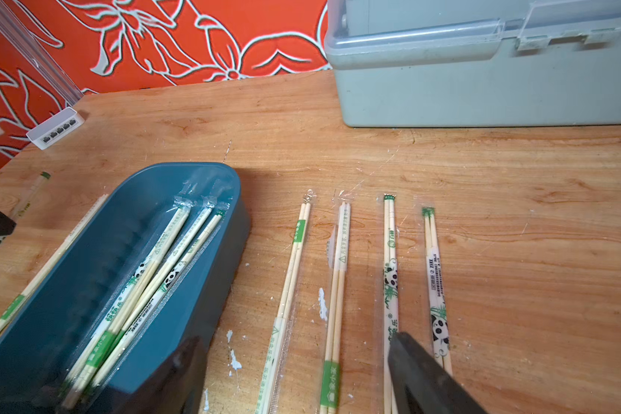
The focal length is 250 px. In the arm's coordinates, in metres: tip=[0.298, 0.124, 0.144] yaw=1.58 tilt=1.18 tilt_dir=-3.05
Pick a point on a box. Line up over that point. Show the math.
Box: pixel (43, 295)
Going straight down, the gripper lands at: (332, 390)
Offset right in the image ≈ -0.255 m
Offset up in the image ≈ 0.064 m
Image right, in the arm's axes = (cos(yaw), sin(yaw)) = (cos(1.58), sin(1.58)) = (-0.009, 1.000)
Image up, in the arm's axes = (-sin(yaw), cos(yaw)) = (-1.000, -0.009)
Move = offset right × image right + offset up × image up = -0.255 × (-0.009, 1.000) + 0.064 × (-1.000, -0.009) = (-0.062, -0.256) m
Goal = tip + move = (0.298, 0.124) + (-0.062, -0.256) = (0.236, -0.132) m
Length of the move = √((-0.062)² + (-0.256)²) = 0.263 m
Already lined up (within 0.02 m)? 0.263 ≥ 0.02, so no
